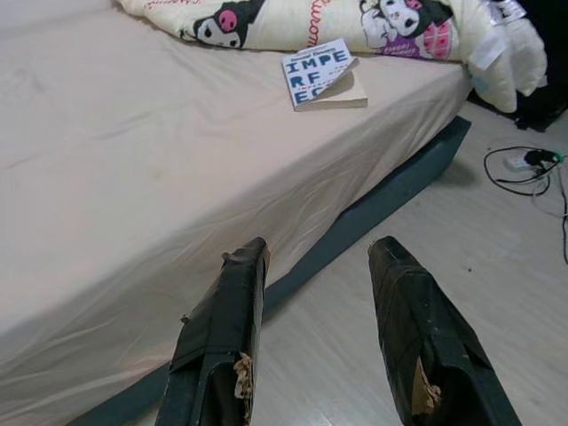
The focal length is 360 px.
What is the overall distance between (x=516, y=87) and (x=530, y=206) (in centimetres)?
44.7

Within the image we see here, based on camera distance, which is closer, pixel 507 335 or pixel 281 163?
pixel 281 163

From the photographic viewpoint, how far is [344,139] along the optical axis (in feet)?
2.135

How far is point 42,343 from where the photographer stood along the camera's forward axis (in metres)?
0.438

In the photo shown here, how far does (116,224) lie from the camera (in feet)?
1.633

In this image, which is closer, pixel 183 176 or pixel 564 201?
pixel 183 176

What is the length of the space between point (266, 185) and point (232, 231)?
9.0 centimetres

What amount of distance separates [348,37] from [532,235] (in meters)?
0.773

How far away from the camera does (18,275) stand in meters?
0.442

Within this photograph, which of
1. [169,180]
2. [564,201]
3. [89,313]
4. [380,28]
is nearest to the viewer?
[89,313]

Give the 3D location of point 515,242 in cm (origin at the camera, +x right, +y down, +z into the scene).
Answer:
(65.5, 9.1, 101.4)

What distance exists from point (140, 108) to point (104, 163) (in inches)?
6.12

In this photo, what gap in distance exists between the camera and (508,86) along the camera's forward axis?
0.818m

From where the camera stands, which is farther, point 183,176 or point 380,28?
point 380,28

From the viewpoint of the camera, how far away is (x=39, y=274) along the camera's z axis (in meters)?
0.445

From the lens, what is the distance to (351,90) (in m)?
0.699

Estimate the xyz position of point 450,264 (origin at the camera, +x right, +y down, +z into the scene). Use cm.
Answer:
(44.8, 14.8, 96.9)

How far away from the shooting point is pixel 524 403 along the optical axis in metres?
0.753

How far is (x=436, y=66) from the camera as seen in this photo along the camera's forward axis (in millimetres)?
802

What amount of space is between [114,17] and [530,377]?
133.5 centimetres

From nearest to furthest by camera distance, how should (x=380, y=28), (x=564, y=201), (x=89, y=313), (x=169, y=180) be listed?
1. (x=89, y=313)
2. (x=169, y=180)
3. (x=380, y=28)
4. (x=564, y=201)

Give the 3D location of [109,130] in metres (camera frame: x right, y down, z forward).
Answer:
(-0.314, -0.143, 0.630)

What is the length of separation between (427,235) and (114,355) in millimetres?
851
